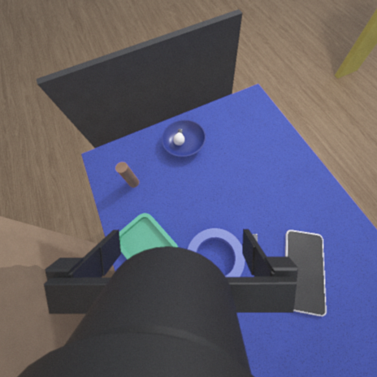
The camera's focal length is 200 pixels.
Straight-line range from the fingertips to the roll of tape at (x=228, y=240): 241 millimetres.
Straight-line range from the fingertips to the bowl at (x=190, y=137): 387 millimetres.
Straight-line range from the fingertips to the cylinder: 290 millimetres.
